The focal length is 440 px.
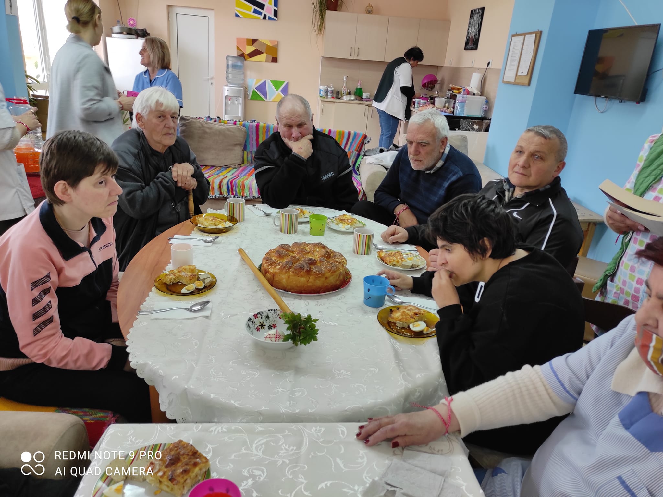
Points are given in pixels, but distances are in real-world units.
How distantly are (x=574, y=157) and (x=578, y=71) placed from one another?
2.66 feet

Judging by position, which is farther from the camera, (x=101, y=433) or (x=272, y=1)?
(x=272, y=1)

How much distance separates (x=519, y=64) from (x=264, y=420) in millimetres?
4698

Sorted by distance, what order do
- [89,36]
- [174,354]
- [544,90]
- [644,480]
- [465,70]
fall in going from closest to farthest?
[644,480] < [174,354] < [89,36] < [544,90] < [465,70]

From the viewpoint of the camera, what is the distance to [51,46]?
6185 millimetres

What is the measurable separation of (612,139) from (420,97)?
442 centimetres

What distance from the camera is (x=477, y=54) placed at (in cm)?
629

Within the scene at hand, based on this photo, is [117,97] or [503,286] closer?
[503,286]

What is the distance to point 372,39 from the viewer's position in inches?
298

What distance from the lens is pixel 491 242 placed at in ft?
4.10

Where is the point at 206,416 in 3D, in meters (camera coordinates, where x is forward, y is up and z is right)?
(1.04, -0.40, -0.30)

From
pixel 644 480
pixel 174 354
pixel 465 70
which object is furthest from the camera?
pixel 465 70

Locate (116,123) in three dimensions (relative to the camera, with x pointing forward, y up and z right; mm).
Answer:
(3170, 905, -1559)

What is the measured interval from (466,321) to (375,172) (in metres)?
3.02

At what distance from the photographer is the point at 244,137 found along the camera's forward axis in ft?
15.7

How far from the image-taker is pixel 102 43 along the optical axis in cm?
736

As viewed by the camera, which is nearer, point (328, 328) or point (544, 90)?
point (328, 328)

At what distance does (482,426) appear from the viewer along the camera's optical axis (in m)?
1.03

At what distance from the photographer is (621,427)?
93 cm

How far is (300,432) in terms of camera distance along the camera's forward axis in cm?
92

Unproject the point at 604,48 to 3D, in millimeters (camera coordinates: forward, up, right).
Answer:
(3611, 1649, 2252)

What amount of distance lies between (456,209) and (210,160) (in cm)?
393

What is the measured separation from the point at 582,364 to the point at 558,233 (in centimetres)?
102
